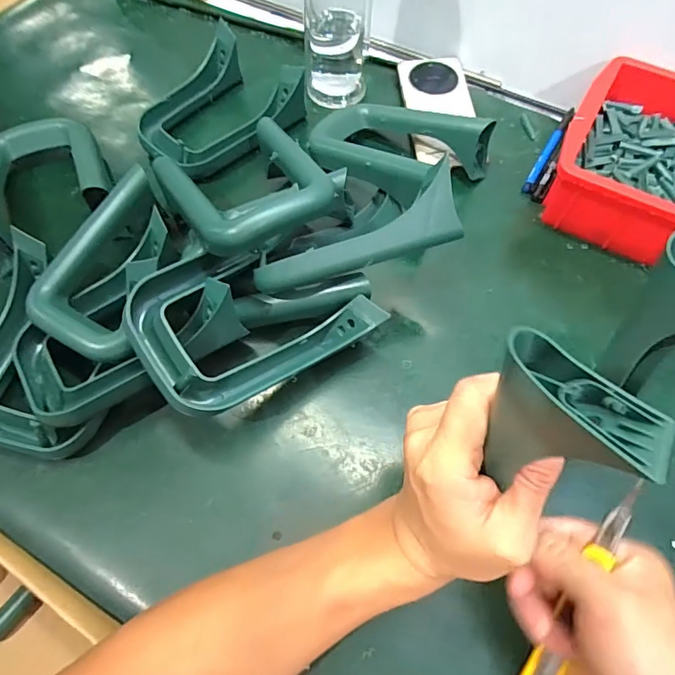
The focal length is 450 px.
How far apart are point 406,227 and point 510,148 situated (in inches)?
9.77

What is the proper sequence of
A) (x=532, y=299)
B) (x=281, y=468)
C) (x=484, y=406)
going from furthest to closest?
(x=532, y=299), (x=281, y=468), (x=484, y=406)

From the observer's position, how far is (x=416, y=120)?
45.5cm

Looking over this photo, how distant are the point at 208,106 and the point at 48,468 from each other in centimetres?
41.6

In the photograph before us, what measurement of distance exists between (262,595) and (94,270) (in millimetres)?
296

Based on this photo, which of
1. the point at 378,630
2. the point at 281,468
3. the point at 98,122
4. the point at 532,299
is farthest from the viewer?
the point at 98,122

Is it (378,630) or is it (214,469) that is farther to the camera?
(214,469)

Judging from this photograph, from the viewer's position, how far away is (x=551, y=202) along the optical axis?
0.43 metres

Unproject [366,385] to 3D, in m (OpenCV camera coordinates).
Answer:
(0.024, 0.040, 0.376)

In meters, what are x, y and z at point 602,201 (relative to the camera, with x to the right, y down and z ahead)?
(0.231, -0.118, 0.392)

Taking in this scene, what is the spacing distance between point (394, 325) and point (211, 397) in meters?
0.17

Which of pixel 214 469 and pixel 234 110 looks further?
pixel 234 110

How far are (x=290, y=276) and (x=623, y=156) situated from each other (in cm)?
37.3

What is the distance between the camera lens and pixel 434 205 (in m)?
0.32

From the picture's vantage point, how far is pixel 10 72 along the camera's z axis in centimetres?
54.5

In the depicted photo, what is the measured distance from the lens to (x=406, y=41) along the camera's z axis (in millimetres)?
553

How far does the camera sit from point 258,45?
577 millimetres

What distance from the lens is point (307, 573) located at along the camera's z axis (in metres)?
0.25

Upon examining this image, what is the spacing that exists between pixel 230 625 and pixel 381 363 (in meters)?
0.22

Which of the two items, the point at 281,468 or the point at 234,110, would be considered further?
the point at 234,110

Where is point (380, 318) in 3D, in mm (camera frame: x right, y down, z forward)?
(32, -15, 340)

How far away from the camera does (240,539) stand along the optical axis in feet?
1.05

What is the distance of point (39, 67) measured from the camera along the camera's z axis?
55.2 centimetres
